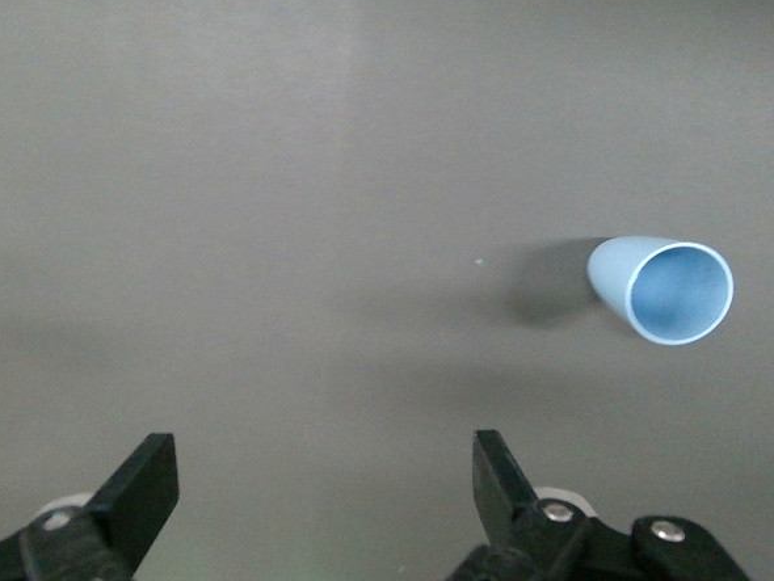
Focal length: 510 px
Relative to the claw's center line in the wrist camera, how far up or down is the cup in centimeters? up: 2.4
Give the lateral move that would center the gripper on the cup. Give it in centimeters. right: 29.1
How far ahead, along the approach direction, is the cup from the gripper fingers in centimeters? 29.3
